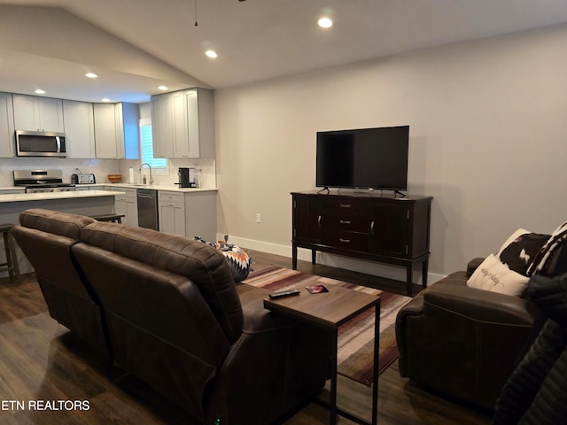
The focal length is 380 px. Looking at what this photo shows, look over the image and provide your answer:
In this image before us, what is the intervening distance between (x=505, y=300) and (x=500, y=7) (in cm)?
250

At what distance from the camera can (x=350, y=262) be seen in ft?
15.5

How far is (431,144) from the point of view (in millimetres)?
3955

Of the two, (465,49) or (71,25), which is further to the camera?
(71,25)

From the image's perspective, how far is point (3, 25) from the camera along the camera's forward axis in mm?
4156

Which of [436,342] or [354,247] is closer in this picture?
[436,342]

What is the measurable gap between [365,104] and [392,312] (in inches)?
93.1

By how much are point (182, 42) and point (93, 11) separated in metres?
1.02

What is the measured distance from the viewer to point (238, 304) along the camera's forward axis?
5.43 ft

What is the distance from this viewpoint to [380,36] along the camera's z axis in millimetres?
3816

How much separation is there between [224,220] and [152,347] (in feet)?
14.3

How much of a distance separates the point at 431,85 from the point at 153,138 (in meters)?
4.77

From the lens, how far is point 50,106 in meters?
6.78

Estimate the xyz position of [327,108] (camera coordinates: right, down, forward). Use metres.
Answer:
(0.55, -1.29, 4.74)

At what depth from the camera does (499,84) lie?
3512 millimetres

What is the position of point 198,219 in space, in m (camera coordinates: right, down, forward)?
(-1.36, 0.11, 6.06)

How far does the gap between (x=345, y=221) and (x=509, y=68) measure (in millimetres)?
2075

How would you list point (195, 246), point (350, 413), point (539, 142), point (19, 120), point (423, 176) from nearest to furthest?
point (195, 246), point (350, 413), point (539, 142), point (423, 176), point (19, 120)

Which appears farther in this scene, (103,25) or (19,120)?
(19,120)

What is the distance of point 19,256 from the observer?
4402 mm

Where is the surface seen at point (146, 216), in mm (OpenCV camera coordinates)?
(-2349, 68, 6543)

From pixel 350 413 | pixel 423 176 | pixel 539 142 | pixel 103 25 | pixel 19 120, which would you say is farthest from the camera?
pixel 19 120

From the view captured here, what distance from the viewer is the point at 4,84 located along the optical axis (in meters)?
5.69
